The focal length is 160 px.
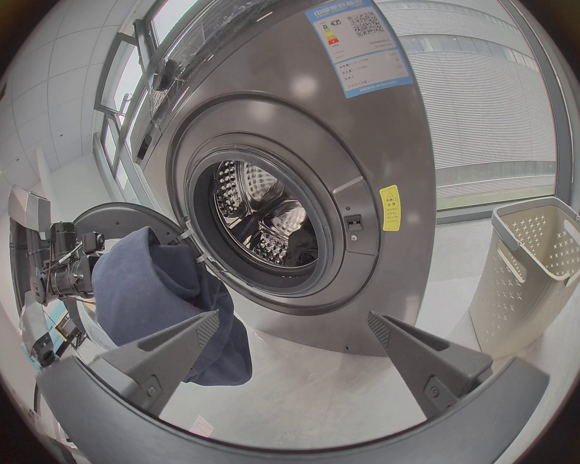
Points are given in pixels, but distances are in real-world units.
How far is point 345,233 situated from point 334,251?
3.5 centimetres

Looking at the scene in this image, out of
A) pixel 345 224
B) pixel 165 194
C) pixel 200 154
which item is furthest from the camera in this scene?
pixel 165 194

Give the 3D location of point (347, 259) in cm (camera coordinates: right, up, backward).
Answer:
(8.5, -4.0, -22.7)

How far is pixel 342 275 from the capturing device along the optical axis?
248 millimetres

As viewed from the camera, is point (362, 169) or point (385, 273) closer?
point (362, 169)

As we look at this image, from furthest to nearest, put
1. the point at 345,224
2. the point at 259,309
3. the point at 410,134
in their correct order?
1. the point at 259,309
2. the point at 345,224
3. the point at 410,134

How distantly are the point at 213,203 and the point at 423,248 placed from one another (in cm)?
42.7

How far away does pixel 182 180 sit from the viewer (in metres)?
0.292

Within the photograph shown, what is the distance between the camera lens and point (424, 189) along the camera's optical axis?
13.2 cm

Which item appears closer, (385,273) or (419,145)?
(419,145)

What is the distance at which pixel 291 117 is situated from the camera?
154 millimetres

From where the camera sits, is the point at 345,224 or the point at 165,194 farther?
the point at 165,194

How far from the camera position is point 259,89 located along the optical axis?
0.143 m

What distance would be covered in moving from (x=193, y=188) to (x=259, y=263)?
25.6cm

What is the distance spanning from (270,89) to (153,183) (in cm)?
40.3

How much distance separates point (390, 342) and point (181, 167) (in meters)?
0.391

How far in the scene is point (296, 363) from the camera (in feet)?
1.473

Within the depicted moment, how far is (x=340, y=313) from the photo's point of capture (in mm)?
298

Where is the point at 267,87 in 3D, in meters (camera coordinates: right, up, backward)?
(-0.025, 0.160, -0.139)

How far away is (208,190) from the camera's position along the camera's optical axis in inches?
13.03

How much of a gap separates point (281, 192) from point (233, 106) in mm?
380

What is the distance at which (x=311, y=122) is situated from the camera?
0.486ft

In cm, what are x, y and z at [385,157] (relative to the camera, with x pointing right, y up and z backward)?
(9.5, 7.3, -13.5)
